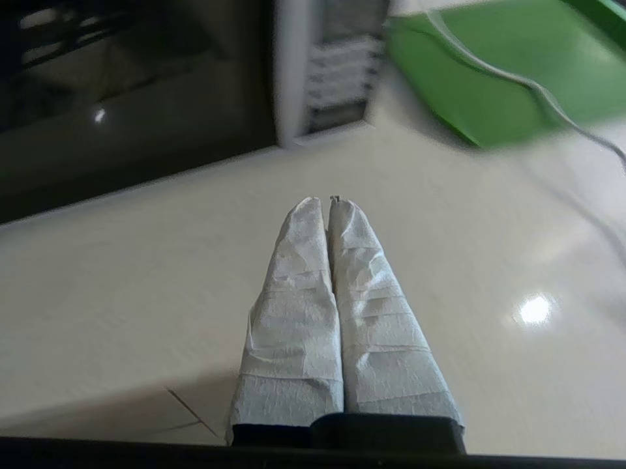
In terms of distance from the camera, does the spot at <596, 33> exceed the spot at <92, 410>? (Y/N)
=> Y
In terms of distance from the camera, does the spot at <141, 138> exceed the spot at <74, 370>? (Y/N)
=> Y
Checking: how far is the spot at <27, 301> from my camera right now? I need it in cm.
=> 39.4 cm
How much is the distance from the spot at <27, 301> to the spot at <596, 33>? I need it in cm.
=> 85.2 cm
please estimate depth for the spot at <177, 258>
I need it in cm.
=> 43.2 cm
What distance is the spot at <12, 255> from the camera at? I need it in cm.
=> 41.6 cm
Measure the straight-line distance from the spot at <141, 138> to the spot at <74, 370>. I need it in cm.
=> 23.7 cm
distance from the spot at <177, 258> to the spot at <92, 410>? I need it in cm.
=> 15.9 cm
